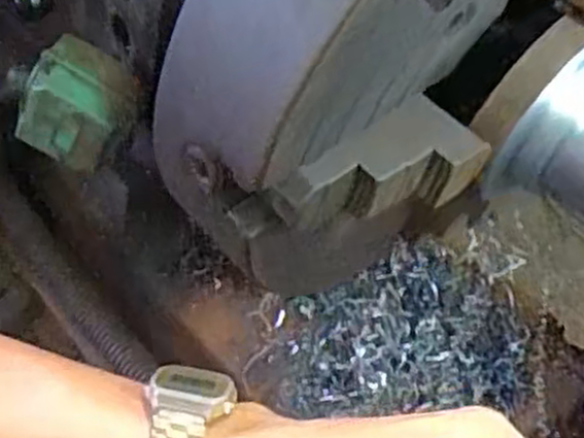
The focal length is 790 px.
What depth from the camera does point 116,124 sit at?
2.072 feet

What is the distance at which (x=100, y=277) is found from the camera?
875 millimetres

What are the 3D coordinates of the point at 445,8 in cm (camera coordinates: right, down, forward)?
(9.5, -13.2, 50.4)

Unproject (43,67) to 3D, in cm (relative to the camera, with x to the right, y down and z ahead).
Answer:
(-20.3, -12.3, 61.9)

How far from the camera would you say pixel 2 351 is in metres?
0.34

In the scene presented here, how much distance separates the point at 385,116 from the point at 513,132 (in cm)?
9.1

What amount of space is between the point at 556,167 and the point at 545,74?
67mm

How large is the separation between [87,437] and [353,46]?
261 mm

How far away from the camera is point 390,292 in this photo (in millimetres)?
893

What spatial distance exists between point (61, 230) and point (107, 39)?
23.7 centimetres

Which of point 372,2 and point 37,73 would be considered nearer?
point 372,2

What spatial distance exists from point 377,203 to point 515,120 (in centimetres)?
10.8

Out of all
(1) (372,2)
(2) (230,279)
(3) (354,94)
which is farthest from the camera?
(2) (230,279)

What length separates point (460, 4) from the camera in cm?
51.9

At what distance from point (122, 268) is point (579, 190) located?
48.7 centimetres

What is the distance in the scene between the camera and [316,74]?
1.486ft

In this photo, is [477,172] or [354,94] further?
[477,172]

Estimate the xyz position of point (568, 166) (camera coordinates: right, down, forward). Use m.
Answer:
(0.187, -0.038, 0.577)

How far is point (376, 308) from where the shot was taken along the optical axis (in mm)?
881

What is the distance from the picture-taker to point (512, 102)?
1.848 feet

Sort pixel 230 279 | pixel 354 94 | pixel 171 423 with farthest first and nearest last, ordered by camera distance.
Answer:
1. pixel 230 279
2. pixel 354 94
3. pixel 171 423

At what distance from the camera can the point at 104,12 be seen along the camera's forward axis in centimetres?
73.0
